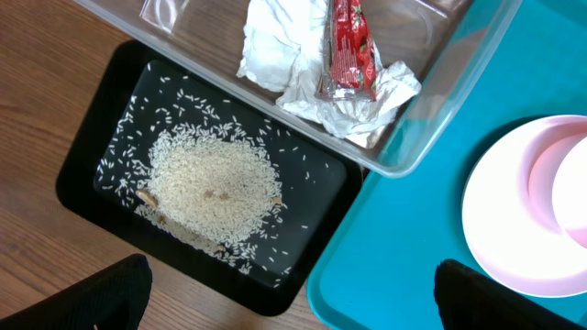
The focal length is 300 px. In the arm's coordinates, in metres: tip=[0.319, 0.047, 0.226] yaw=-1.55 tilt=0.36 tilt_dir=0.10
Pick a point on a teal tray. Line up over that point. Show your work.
Teal tray: pixel (398, 235)
Going straight down, the gripper lands at: (300, 177)
Error right in the picture ≈ 0.108 m
Error up in the picture ≈ -0.063 m
Picture right, in the arm's axes = (cos(yaw), sin(yaw)) = (cos(-1.55), sin(-1.55)) = (0.021, -1.000)
Picture up, in the arm's axes = (-sin(yaw), cos(yaw)) = (1.000, 0.021)
Move = error right × picture right + error up × picture up = 0.108 × (0.021, -1.000) + (-0.063) × (1.000, 0.021) = (-0.061, -0.109) m
Goal = tip + move = (0.319, 0.047) + (-0.061, -0.109) = (0.258, -0.062) m
Length of the move = √((-0.061)² + (-0.109)²) = 0.125 m
Already lined up (within 0.02 m)? 0.125 ≥ 0.02, so no
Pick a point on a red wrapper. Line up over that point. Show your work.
Red wrapper: pixel (347, 83)
Going straight down, the gripper lands at: (300, 177)
Error right in the picture ≈ 0.041 m
Error up in the picture ≈ 0.090 m
Picture right, in the arm's axes = (cos(yaw), sin(yaw)) = (cos(-1.55), sin(-1.55)) = (0.021, -1.000)
Picture up, in the arm's axes = (-sin(yaw), cos(yaw)) = (1.000, 0.021)
Move = error right × picture right + error up × picture up = 0.041 × (0.021, -1.000) + 0.090 × (1.000, 0.021) = (0.091, -0.039) m
Goal = tip + move = (0.319, 0.047) + (0.091, -0.039) = (0.410, 0.008) m
Length of the move = √(0.091² + (-0.039)²) = 0.099 m
Already lined up (within 0.02 m)? 0.099 ≥ 0.02, so no
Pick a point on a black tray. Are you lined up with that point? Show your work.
Black tray: pixel (268, 299)
Going straight down, the gripper lands at: (300, 177)
Error right in the picture ≈ -0.034 m
Error up in the picture ≈ -0.134 m
Picture right, in the arm's axes = (cos(yaw), sin(yaw)) = (cos(-1.55), sin(-1.55)) = (0.021, -1.000)
Picture up, in the arm's axes = (-sin(yaw), cos(yaw)) = (1.000, 0.021)
Move = error right × picture right + error up × picture up = -0.034 × (0.021, -1.000) + (-0.134) × (1.000, 0.021) = (-0.135, 0.031) m
Goal = tip + move = (0.319, 0.047) + (-0.135, 0.031) = (0.184, 0.078) m
Length of the move = √((-0.135)² + 0.031²) = 0.139 m
Lined up (within 0.02 m)? 0.139 ≥ 0.02, so no
